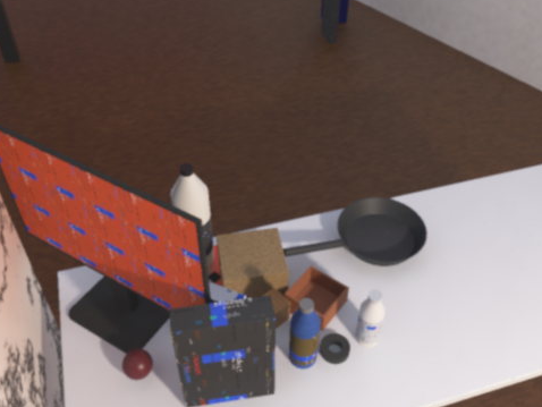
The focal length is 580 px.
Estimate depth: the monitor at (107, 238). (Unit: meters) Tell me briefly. Roughly 1.21 m from the viewpoint.
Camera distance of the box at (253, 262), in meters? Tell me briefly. 1.40 m.
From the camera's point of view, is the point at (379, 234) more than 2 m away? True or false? false
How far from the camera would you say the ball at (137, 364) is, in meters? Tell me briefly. Depth: 1.25 m.
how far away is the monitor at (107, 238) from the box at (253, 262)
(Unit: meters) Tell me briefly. Just about 0.36 m.
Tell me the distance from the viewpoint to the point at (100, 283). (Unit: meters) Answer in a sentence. I'd say 1.46 m.
